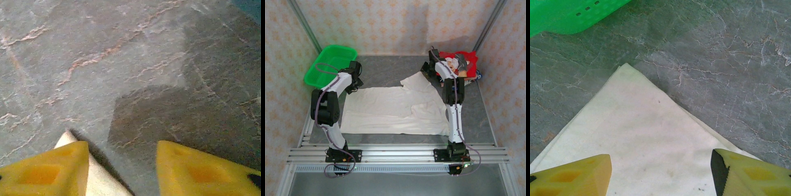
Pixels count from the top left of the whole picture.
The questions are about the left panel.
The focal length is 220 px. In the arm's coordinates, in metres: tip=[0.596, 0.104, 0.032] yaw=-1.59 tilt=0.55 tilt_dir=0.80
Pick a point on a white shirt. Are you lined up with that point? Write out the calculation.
White shirt: at (98, 187)
Going straight down, the gripper lands at: (129, 144)
Gap right in the picture ≈ -0.016 m
Gap up in the picture ≈ -0.023 m
Picture right, in the arm's axes = (cos(yaw), sin(yaw)) = (cos(-1.59), sin(-1.59)) = (-0.019, -1.000)
Picture up, in the arm's axes = (-sin(yaw), cos(yaw)) = (1.000, -0.019)
Move = gap right × picture right + gap up × picture up = -0.016 × (-0.019, -1.000) + (-0.023) × (1.000, -0.019) = (-0.023, 0.016) m
New position = tip + move = (0.596, 0.104) + (-0.023, 0.016) = (0.573, 0.120) m
Distance to move = √((-0.023)² + 0.016²) = 0.028 m
Lined up (within 0.02 m)? 0.028 ≥ 0.02, so no
